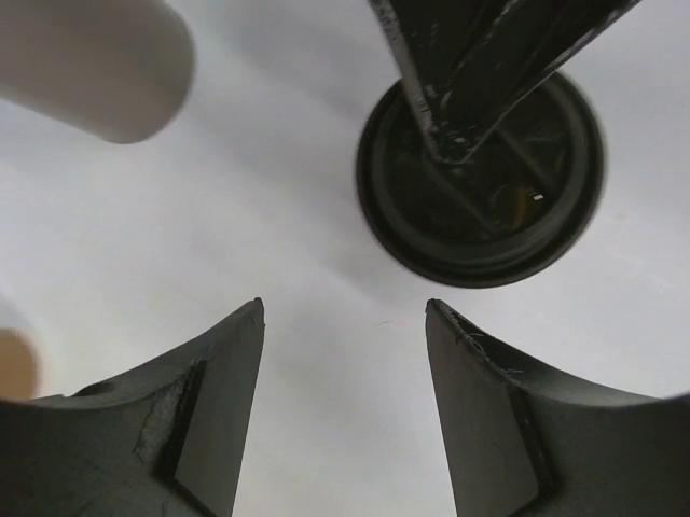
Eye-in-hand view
- Tell me the distance from the viewpoint to the spot at (x=443, y=485). Use cm.
- Around 23.9 cm.
- Depth order question: does the spot at (x=584, y=389) come after the spot at (x=413, y=189) going away from the camera?
- Nope.
- Out of the spot at (x=419, y=456) and the spot at (x=480, y=349), which is closer in?
- The spot at (x=480, y=349).
